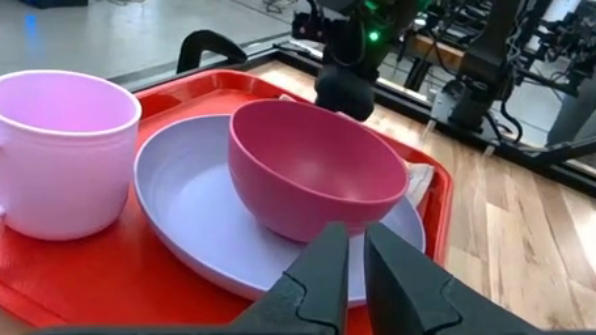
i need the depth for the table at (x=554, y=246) approx. 50.3 cm
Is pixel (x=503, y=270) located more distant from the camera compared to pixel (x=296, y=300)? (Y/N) Y
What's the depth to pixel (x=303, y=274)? approx. 7.6 cm
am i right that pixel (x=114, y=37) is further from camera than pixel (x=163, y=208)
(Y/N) Y
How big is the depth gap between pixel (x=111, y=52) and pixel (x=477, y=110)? approx. 204.2 cm
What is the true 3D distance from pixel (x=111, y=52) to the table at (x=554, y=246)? approx. 282.6 cm
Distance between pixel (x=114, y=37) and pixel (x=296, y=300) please approx. 334.1 cm
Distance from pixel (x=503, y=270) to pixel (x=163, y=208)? approx. 34.2 cm
